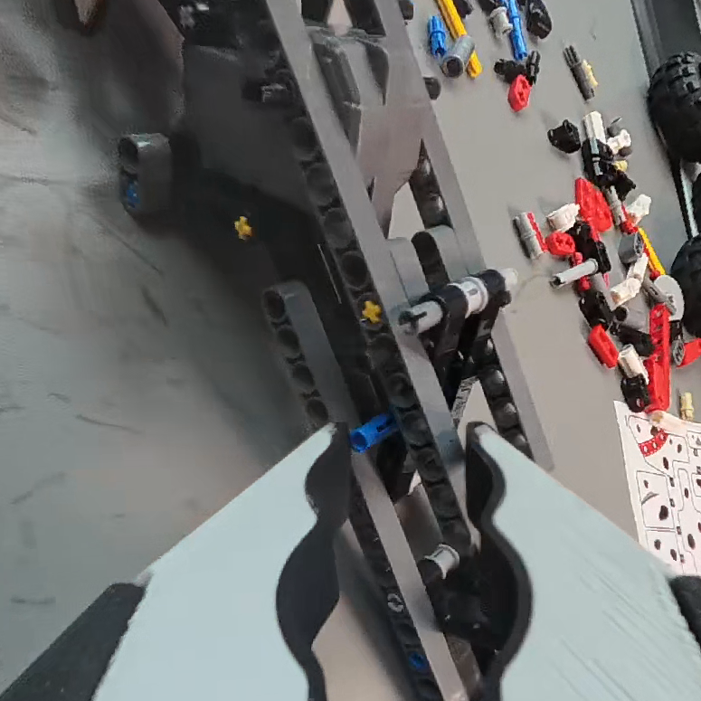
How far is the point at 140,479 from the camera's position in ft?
0.481

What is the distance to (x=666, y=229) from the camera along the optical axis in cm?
38.1

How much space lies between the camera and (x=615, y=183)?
338 millimetres

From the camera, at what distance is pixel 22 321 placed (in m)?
0.144

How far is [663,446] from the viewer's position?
0.305 metres

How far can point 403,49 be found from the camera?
15.9 centimetres

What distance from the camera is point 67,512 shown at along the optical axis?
0.135 metres
